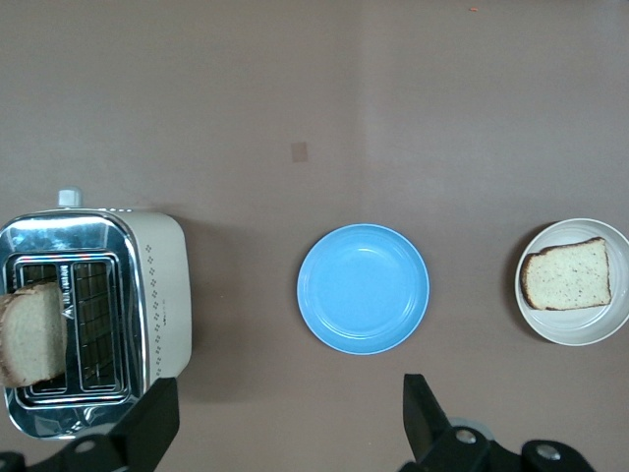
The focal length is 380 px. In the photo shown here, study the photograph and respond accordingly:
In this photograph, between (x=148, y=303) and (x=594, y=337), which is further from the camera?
(x=594, y=337)

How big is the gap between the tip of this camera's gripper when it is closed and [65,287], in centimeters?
34.7

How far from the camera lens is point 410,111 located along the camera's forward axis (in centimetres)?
57.8

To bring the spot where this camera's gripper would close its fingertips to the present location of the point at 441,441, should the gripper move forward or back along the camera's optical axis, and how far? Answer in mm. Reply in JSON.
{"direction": "back", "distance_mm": 59}

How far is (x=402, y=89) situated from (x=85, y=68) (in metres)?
0.47

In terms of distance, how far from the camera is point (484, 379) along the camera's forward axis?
1.989ft

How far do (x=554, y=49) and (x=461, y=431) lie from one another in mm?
669

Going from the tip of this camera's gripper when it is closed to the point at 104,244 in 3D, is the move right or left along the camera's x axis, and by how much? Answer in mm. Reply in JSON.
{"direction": "left", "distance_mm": 213}

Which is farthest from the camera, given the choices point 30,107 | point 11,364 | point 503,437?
point 503,437

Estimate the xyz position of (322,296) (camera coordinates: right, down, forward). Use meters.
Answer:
(0.008, 0.086, 0.582)

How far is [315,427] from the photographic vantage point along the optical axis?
0.60 m

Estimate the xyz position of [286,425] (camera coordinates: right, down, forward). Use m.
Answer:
(-0.049, 0.293, 0.600)

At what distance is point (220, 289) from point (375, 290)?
0.782 feet

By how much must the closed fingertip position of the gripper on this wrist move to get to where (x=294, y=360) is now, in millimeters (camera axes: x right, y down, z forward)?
(-26, 125, 430)

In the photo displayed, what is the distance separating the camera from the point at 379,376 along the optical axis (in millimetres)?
600

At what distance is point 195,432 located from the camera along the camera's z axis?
1.955ft

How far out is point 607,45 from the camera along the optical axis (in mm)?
582

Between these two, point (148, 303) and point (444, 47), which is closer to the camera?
point (148, 303)

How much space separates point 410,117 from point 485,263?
10.01 inches

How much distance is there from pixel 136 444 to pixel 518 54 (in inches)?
26.91

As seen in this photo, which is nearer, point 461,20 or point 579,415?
point 461,20

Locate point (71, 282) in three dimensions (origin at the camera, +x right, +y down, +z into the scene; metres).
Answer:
(-0.261, 0.045, 0.400)

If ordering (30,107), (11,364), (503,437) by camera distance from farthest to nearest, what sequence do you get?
(503,437), (30,107), (11,364)

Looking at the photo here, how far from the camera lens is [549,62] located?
22.86 inches

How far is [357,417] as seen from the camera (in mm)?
603

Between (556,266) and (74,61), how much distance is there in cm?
78.9

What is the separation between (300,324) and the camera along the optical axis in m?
0.59
